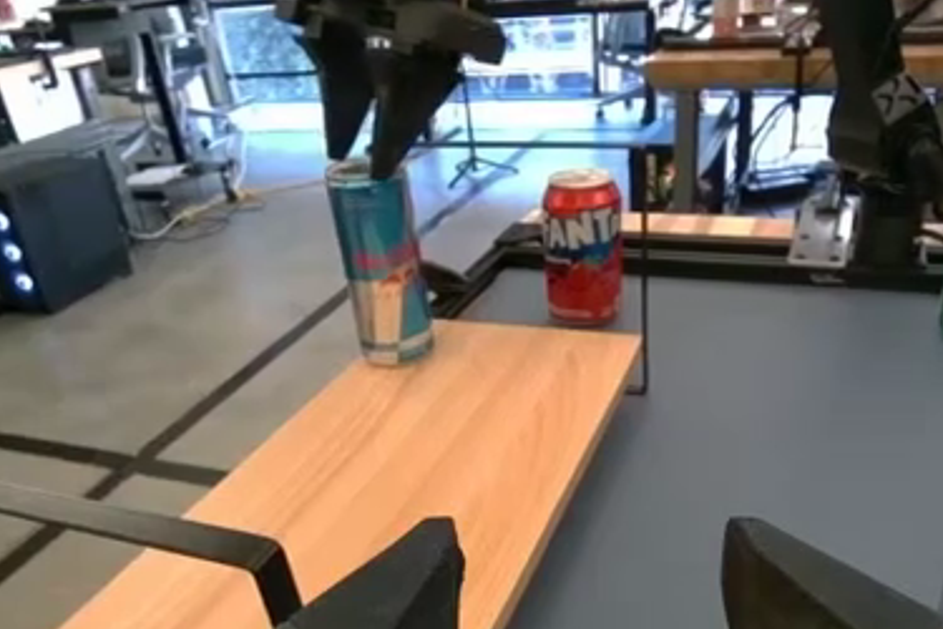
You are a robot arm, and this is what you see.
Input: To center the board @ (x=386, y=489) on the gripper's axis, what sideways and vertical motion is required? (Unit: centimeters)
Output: Move 8.5 centimeters to the left and 14.0 centimeters down.
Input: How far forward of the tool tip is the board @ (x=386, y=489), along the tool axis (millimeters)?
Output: The board @ (x=386, y=489) is 323 millimeters ahead.
